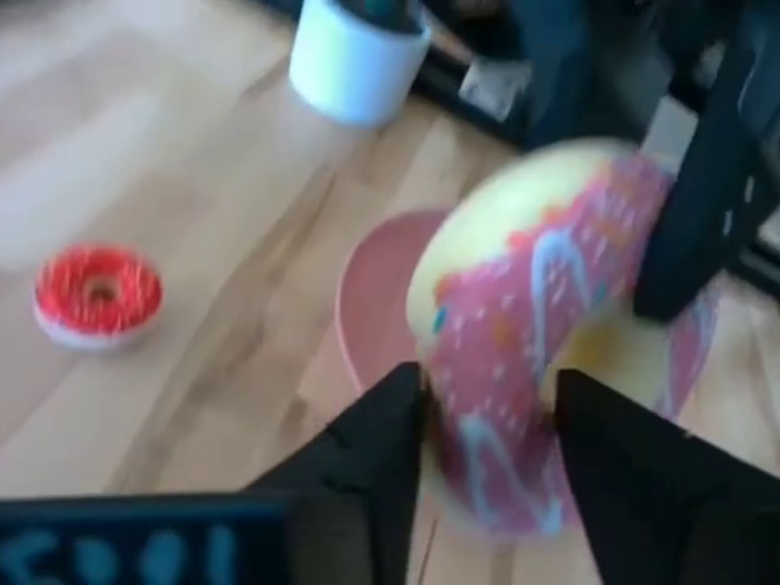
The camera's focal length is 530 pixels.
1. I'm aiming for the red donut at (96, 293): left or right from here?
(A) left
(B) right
A
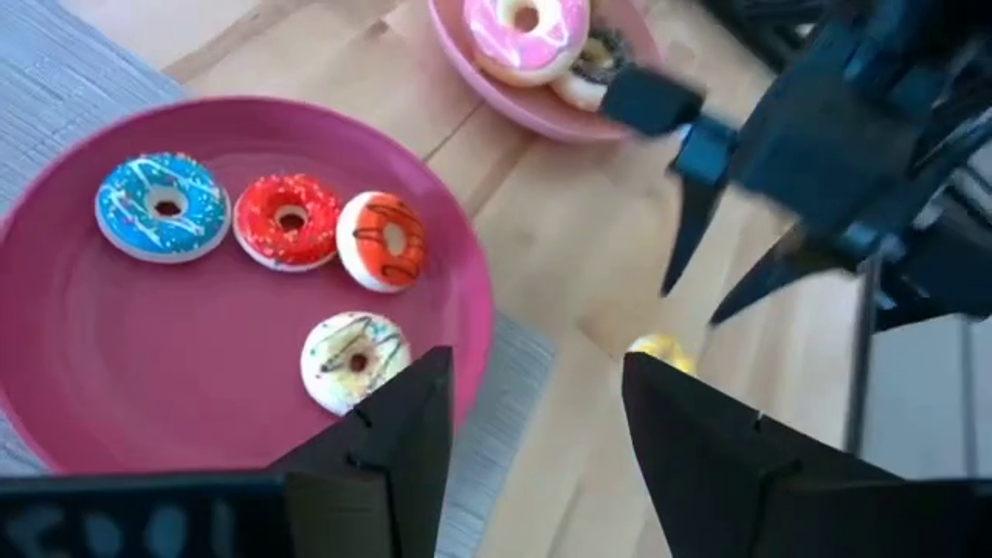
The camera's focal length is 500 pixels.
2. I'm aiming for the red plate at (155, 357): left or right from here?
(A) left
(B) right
A
